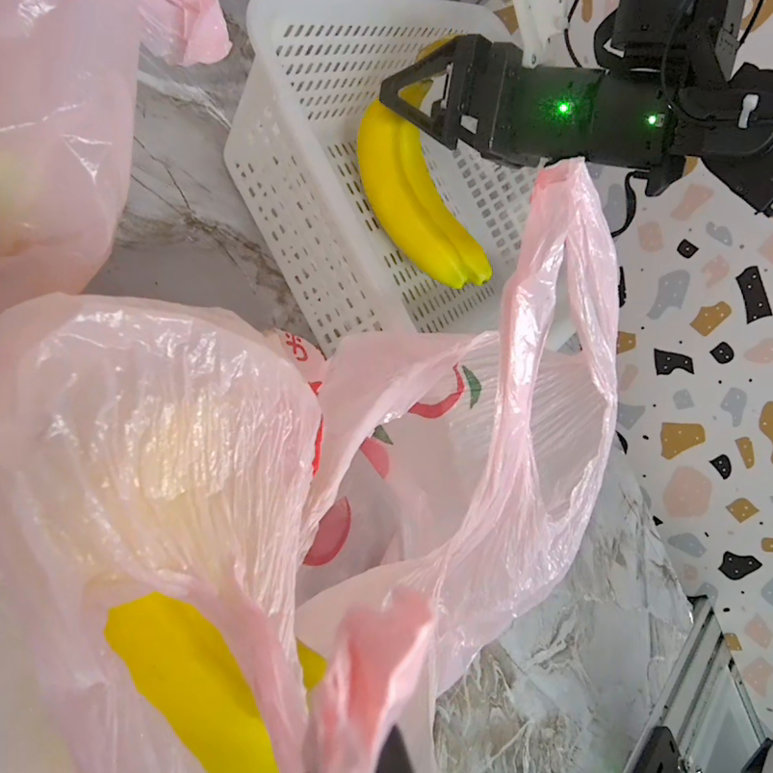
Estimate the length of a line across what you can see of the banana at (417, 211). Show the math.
Real size ≈ 14.9 cm
Opposite edges: (364, 114), (459, 288)
Size in the image = sqrt((459 - 364)^2 + (288 - 114)^2) = 198 px
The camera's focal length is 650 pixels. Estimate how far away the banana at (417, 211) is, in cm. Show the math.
Distance = focal length * real size / size in the image = 650 * 14.9 / 198 = 48.9 cm
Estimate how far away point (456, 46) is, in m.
0.426
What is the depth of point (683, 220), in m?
0.701
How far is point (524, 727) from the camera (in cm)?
48.4
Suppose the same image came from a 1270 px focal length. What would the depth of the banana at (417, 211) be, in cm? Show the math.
Distance = focal length * real size / size in the image = 1270 * 14.9 / 198 = 95.6 cm
